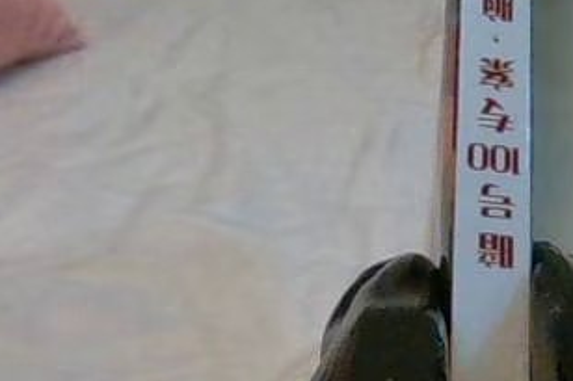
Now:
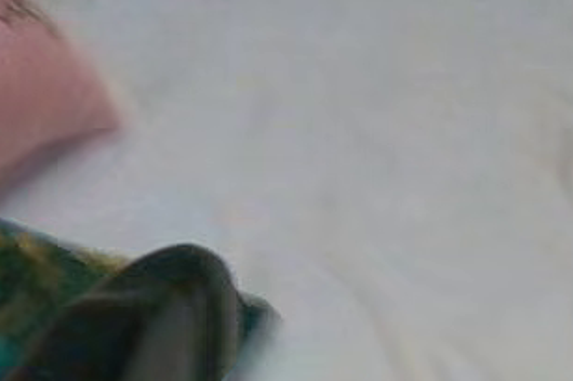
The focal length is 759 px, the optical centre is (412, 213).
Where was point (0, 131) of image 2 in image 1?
out of view
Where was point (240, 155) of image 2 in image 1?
[174, 59]
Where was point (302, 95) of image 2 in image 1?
[239, 19]
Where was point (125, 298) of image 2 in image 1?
on the gripper
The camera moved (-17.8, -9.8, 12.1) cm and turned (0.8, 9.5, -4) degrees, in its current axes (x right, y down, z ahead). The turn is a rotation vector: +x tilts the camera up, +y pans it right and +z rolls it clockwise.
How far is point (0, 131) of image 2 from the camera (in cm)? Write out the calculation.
In image 1: out of view, so can't triangulate
Depth ≈ 33.1 cm
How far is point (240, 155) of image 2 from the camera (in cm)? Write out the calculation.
In image 1: (174, 59)
Lens distortion: small
Without the rotation = (174, 59) rotated by (-0.8, -9.5, 4) degrees = (40, 38)
Disparity in x = 40 - 240 = -200 px
Pixels from centre = 40 - 412 = -372 px
Depth = (focal length · move right - pixels from centre · move ahead) / disparity = (759 · (-17.8) - (-372) · 12.1) / (-200) = (-13510.2 - (-4501.2)) / (-200) = -9009 / (-200) = 45.0 cm
